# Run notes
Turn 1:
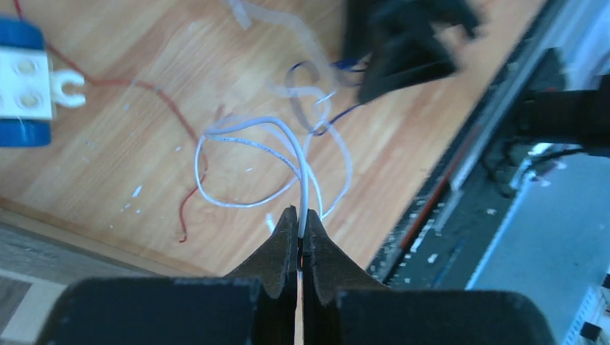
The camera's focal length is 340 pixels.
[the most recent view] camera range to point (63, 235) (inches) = 7.5
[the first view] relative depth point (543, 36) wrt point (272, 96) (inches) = 7.0
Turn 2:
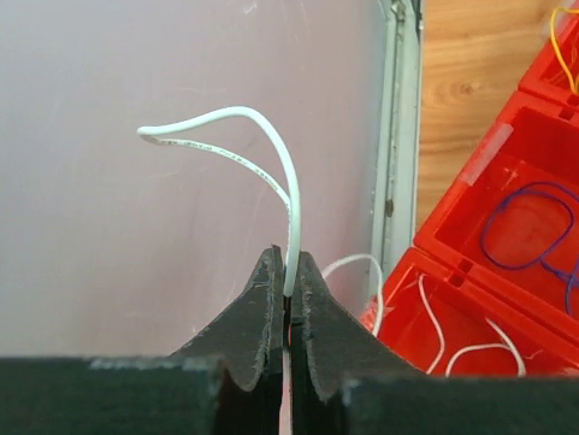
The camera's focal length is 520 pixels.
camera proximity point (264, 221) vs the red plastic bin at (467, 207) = point (264, 221)
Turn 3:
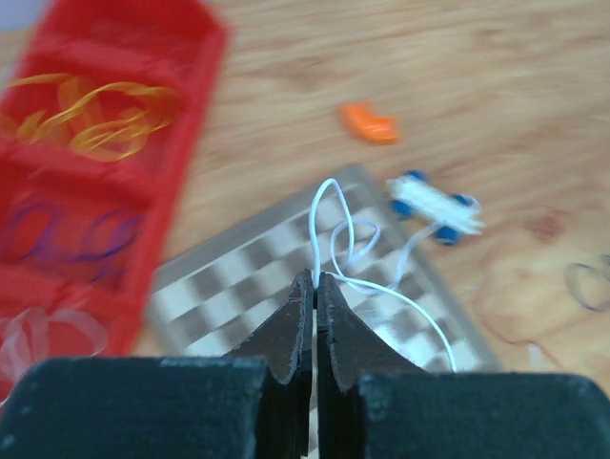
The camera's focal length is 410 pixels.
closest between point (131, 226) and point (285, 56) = point (131, 226)
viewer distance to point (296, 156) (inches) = 20.3
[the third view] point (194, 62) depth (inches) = 20.8
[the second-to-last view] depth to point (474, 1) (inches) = 17.6
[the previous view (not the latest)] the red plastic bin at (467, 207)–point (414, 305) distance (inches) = 2.8
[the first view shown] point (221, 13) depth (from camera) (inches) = 9.1
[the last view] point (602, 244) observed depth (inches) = 21.0
